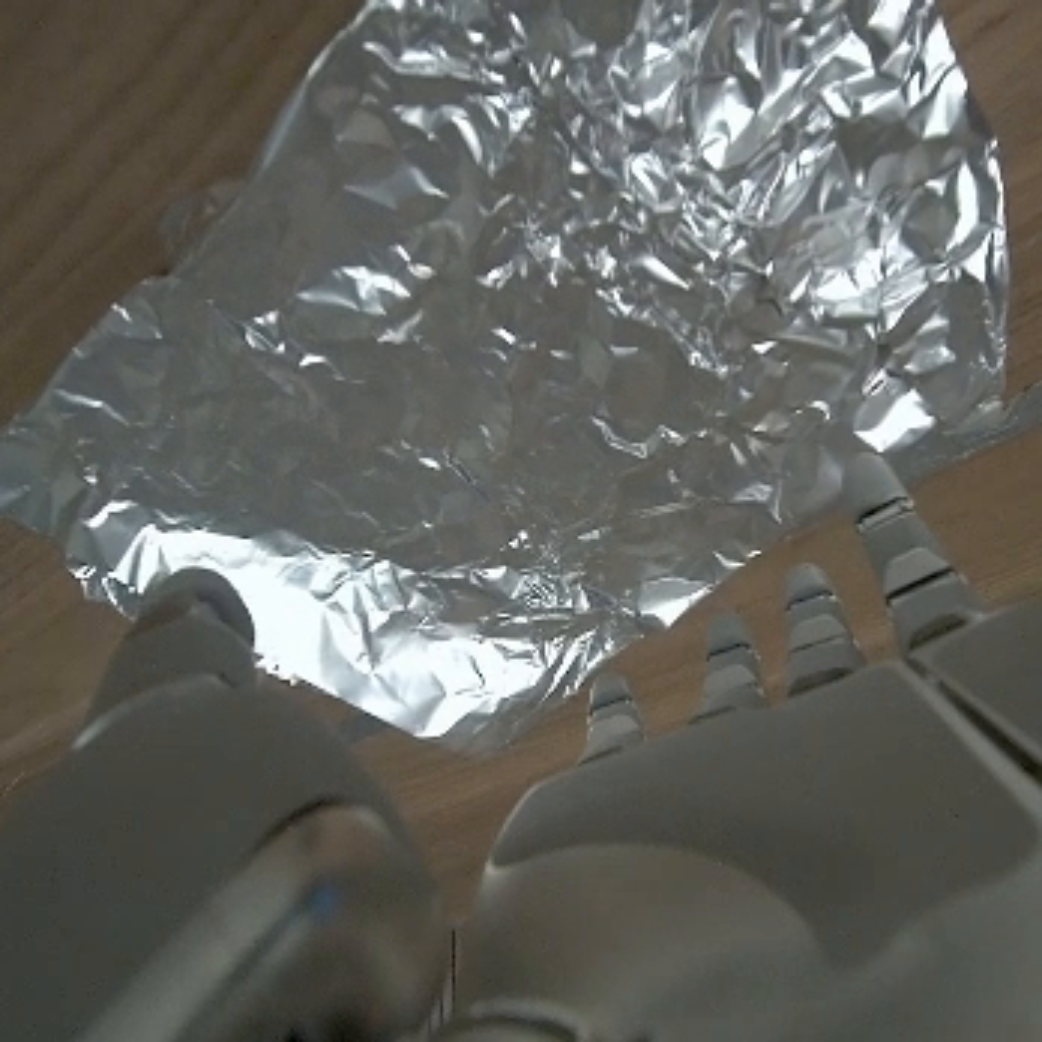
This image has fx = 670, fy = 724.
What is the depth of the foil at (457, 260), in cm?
19.1
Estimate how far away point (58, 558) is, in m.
0.23
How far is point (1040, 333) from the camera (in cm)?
20.4
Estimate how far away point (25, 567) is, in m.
0.23
